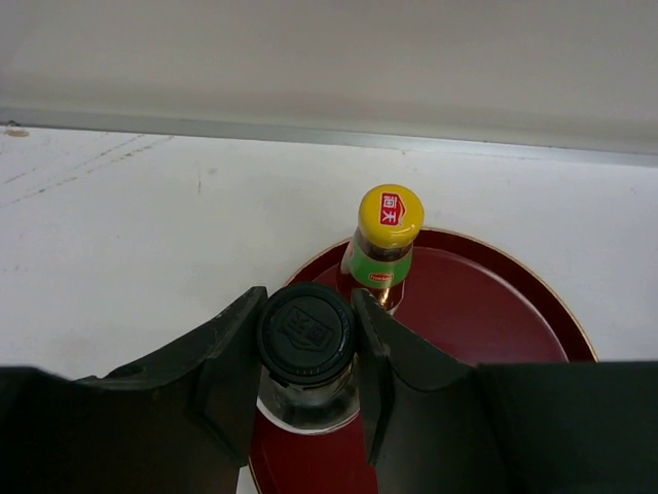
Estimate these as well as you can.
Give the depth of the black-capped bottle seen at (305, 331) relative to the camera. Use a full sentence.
Relative to the camera, the black-capped bottle seen at (305, 331) sits at a depth of 121 millimeters.

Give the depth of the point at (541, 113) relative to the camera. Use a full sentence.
Relative to the camera, the point at (541, 113) sits at a depth of 425 millimeters.

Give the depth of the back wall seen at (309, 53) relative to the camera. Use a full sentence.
Relative to the camera, the back wall seen at (309, 53) sits at a depth of 386 millimeters.

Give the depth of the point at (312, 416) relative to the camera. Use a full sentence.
Relative to the camera, the point at (312, 416) sits at a depth of 182 millimeters.

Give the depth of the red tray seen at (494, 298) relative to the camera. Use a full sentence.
Relative to the camera, the red tray seen at (494, 298) sits at a depth of 378 millimeters.

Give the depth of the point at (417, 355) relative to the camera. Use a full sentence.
Relative to the camera, the point at (417, 355) sits at a depth of 83 millimeters.

